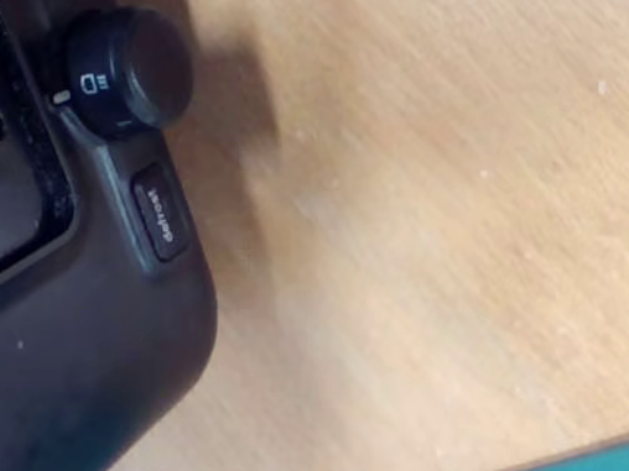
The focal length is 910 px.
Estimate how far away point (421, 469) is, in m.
0.361
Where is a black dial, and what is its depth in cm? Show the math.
Pixel: (128, 58)
Endpoints: (69, 84), (190, 57)
Size in the image = sqrt((190 - 69)**2 + (84 - 57)**2) = 124 px
Real size ~ 3.8 cm
Distance from the camera = focal length * real size / size in the image = 910 * 3.8 / 124 = 27.9 cm
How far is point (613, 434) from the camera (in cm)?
31.5
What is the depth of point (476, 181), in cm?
30.1
